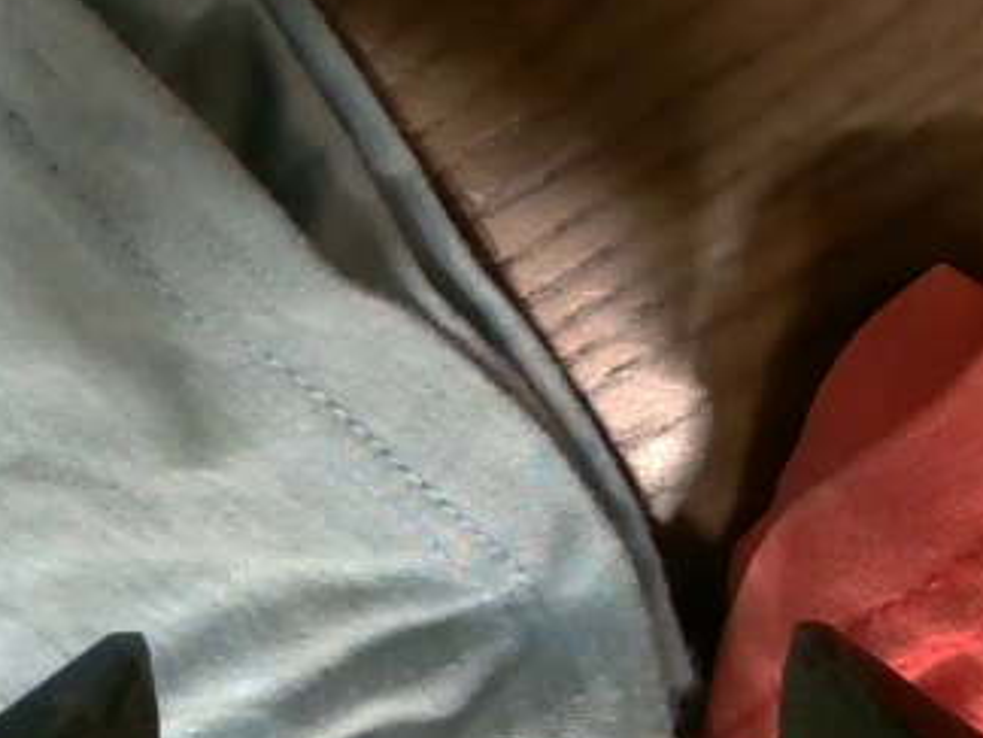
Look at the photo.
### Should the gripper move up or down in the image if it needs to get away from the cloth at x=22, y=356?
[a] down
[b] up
a

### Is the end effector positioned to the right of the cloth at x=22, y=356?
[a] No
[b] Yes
b

